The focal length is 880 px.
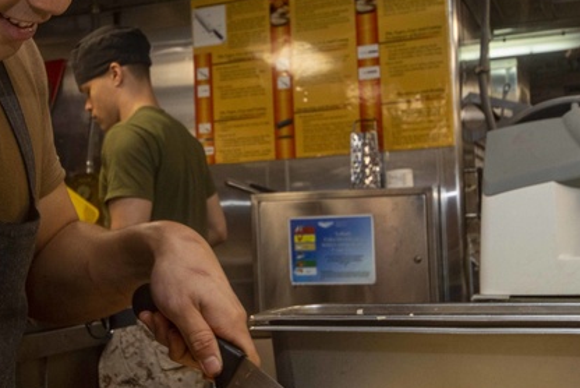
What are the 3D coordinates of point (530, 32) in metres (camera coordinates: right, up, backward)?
(1.54, 1.04, -5.88)

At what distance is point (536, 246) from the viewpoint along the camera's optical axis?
205cm

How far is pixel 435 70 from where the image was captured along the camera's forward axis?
4259 millimetres

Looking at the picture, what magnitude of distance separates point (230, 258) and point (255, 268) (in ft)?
1.70

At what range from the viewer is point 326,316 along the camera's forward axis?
152 cm

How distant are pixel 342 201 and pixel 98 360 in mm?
1239

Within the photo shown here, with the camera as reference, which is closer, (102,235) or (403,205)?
(102,235)

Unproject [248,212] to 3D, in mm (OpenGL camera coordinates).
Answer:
(-217, -96, -4544)

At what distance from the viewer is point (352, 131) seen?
432 centimetres

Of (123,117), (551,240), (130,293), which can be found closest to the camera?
(130,293)

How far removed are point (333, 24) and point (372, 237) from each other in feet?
3.90

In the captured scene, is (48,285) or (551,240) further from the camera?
(551,240)

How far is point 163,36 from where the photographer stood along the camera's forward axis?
4791 mm

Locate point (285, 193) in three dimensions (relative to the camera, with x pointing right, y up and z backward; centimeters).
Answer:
(-3, 0, -400)

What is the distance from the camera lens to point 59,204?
1.47 m

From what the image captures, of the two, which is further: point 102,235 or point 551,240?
point 551,240

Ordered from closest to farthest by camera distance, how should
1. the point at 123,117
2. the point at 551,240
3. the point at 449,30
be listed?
the point at 551,240 < the point at 123,117 < the point at 449,30

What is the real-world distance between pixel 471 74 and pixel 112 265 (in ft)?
12.7

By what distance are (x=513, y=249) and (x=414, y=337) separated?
691 mm

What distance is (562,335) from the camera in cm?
140

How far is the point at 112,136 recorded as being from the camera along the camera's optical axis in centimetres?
328

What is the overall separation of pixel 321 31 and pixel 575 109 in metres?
2.46

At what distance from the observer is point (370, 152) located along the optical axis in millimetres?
4261
